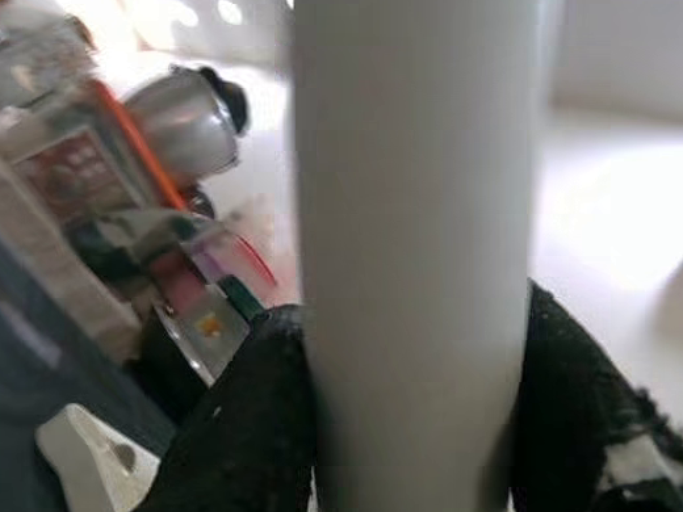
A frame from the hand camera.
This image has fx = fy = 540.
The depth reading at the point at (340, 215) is 0.06 m.
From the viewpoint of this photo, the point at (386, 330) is 0.06 m away.
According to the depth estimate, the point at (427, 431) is 0.07 m from the camera.
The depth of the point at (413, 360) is 0.06 m.
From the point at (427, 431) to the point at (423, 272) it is 0.02 m.
